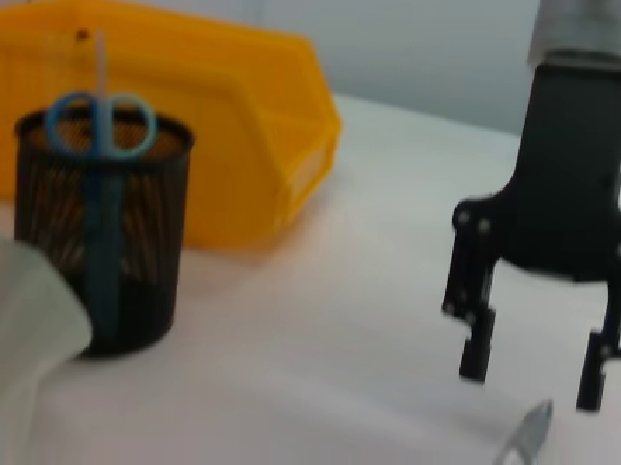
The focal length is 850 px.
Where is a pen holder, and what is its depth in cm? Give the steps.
Position in the image: (106, 218)
Edge pixels: (16, 223), (181, 242)
Apparent size = sqrt((181 - 16)^2 + (242 - 223)^2) = 166 px
Physical size: about 7.5 cm
Distance = focal length * physical size / apparent size = 850 * 7.5 / 166 = 38.4 cm
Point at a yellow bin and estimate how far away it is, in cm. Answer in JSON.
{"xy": [274, 99], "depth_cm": 61.9}
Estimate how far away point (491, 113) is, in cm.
99.5
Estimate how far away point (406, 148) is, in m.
0.791
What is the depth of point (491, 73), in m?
0.983
